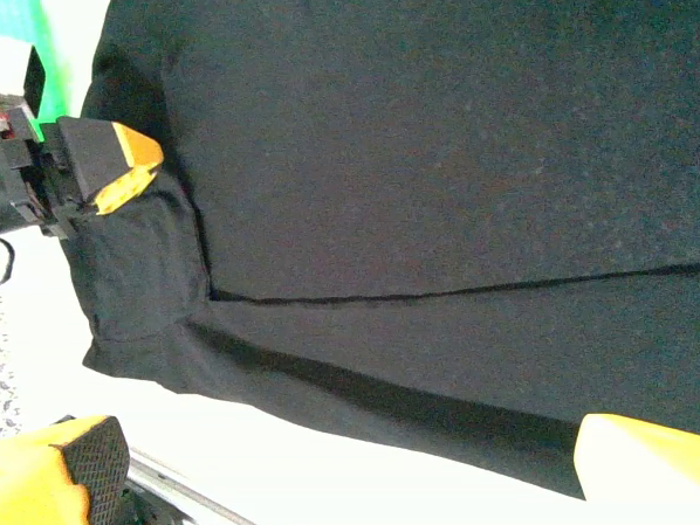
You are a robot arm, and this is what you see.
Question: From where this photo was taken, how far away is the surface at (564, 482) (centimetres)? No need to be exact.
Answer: Maybe 21 centimetres.

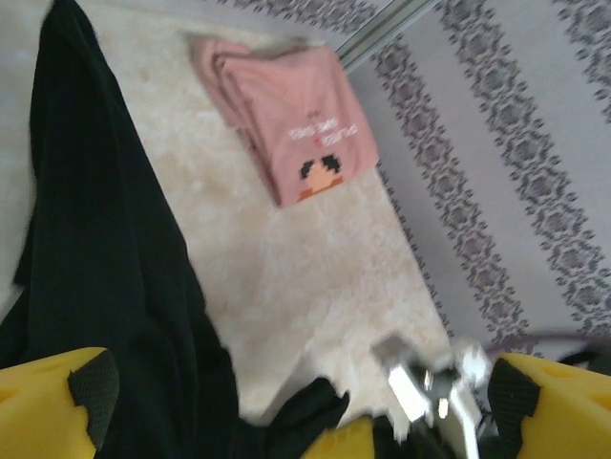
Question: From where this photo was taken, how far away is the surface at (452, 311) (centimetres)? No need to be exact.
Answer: Maybe 71 centimetres.

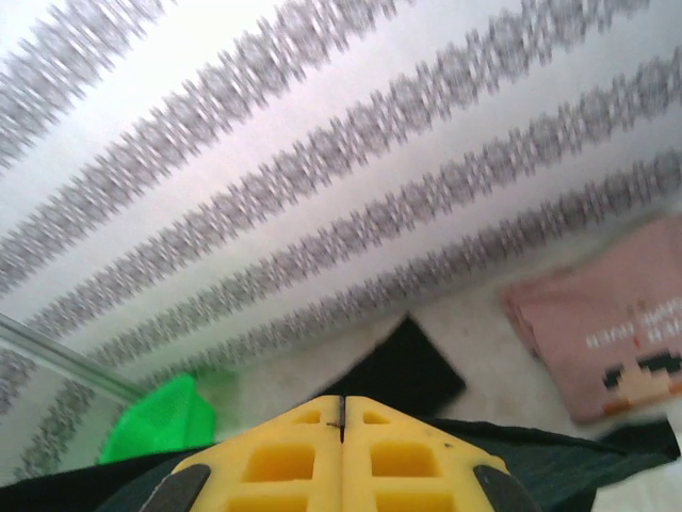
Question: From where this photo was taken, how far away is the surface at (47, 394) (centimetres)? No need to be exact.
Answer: Maybe 85 centimetres.

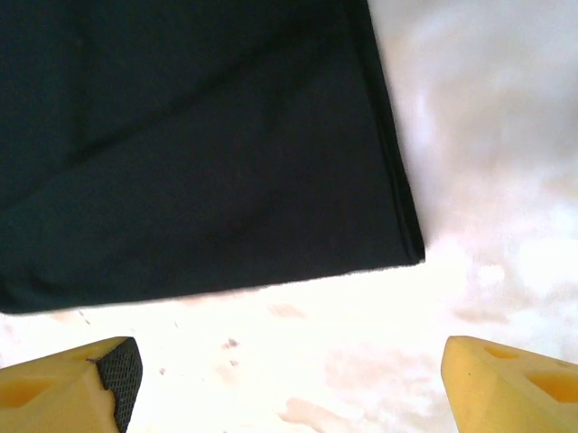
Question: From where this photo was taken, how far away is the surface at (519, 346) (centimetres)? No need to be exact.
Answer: Maybe 15 centimetres.

